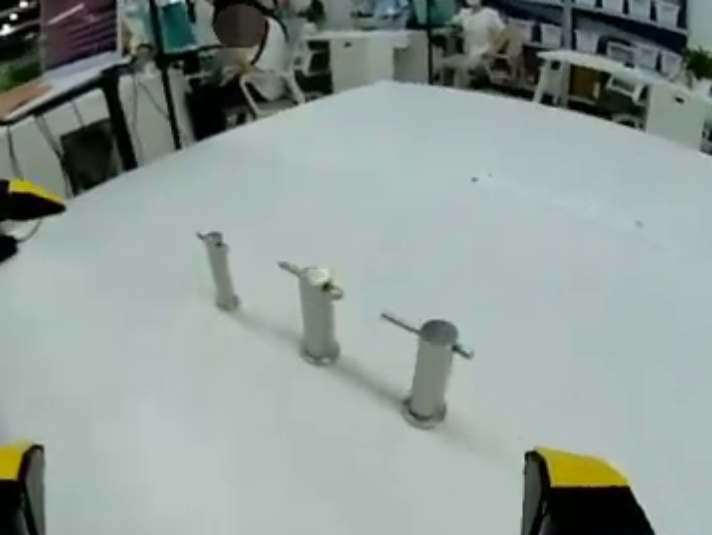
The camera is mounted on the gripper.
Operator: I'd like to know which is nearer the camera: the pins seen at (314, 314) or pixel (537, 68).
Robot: The pins seen at (314, 314).
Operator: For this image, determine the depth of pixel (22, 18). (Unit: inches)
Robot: Around 127 inches.
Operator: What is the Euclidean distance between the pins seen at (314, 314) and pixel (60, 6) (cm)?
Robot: Around 90 centimetres.
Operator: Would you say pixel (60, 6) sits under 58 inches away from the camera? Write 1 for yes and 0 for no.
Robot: 1
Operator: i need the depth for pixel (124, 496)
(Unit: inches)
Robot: Around 7 inches.
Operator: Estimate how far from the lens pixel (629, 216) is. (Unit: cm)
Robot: Around 44 centimetres.
